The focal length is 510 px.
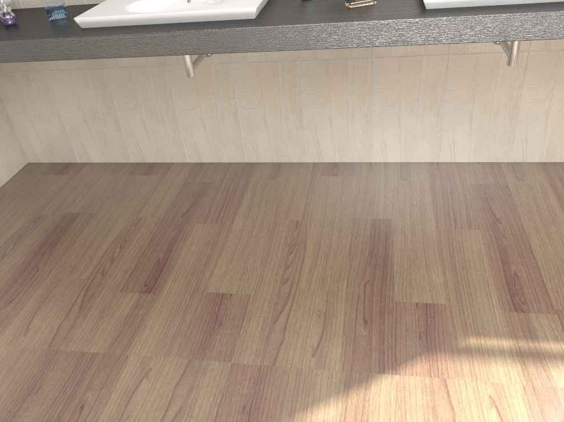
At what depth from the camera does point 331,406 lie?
4.47 feet

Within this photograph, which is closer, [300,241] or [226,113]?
[300,241]

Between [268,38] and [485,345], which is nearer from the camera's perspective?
[485,345]

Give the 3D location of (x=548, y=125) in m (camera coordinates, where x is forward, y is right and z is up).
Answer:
(2.17, 1.13, 0.36)

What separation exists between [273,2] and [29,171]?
5.25 ft

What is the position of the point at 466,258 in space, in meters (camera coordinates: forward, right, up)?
(1.80, 0.65, -0.17)

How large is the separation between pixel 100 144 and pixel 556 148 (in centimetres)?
215

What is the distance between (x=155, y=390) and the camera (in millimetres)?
1457

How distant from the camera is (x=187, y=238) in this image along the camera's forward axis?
6.69 ft

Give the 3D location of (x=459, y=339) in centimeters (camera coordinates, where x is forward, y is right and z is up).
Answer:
(151, 52, -38)

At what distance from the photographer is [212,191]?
91.3 inches

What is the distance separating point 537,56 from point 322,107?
882 millimetres

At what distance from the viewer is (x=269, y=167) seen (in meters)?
2.46

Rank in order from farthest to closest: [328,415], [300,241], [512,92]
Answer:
[512,92]
[300,241]
[328,415]

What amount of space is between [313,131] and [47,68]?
50.5 inches

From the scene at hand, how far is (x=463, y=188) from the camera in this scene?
84.8 inches

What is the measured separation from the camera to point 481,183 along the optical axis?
2.18 metres

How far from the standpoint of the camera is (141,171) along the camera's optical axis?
100 inches

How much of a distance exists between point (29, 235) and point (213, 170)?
34.1 inches

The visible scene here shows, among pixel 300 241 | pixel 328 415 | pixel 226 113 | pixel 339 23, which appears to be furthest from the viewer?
pixel 226 113

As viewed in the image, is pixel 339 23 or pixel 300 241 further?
pixel 300 241

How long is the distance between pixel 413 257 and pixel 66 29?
1.50 meters

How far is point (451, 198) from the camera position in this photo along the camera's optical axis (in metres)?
2.11
